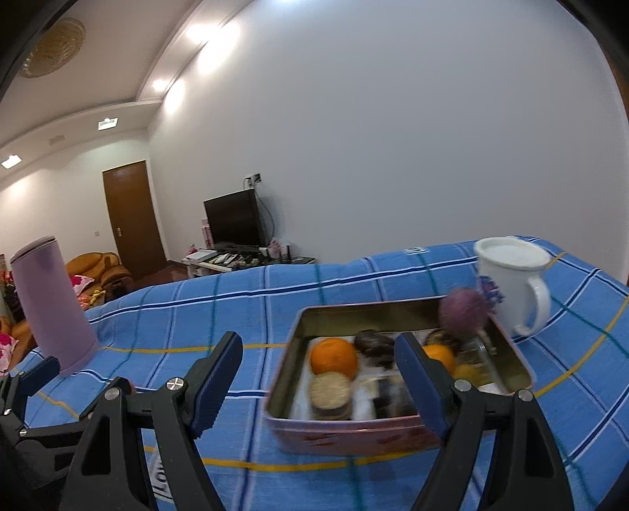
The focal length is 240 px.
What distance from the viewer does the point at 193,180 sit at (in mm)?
2403

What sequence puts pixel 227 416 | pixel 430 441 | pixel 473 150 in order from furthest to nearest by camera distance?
pixel 473 150, pixel 227 416, pixel 430 441

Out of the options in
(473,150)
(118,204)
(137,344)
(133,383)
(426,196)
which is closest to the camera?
(133,383)

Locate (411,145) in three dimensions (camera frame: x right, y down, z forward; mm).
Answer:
(464, -622, 1014)

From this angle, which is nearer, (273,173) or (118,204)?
(273,173)

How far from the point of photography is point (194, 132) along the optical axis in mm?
2086

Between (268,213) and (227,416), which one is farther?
(268,213)

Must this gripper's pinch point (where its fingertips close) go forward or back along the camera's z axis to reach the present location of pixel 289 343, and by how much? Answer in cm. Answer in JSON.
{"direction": "forward", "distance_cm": 8.4}

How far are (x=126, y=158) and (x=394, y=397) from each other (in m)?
4.89

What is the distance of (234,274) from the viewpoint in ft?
1.18

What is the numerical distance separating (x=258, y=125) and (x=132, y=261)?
3460 mm

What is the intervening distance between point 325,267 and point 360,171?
1075 mm

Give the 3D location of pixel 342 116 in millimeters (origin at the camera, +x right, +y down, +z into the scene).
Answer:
(140, -876, 1163)

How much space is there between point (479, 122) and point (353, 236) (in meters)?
0.97

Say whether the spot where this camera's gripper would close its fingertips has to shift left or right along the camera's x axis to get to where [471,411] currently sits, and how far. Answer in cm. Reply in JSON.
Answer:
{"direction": "right", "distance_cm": 4.8}

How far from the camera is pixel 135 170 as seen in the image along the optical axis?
10.218 ft

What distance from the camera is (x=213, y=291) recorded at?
1.118ft

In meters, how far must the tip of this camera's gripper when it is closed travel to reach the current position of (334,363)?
0.08

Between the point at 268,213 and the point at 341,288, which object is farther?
the point at 268,213

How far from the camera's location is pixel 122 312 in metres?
0.33

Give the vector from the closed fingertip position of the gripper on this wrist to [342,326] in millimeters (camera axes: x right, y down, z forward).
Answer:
(28, 27, 143)

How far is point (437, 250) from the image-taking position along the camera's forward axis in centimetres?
33.9

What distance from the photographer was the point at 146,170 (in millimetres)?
3294

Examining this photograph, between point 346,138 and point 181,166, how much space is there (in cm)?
235.4

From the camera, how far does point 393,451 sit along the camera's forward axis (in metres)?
0.13

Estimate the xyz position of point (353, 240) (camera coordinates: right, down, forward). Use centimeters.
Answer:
(21.8, -18.3, 143.9)
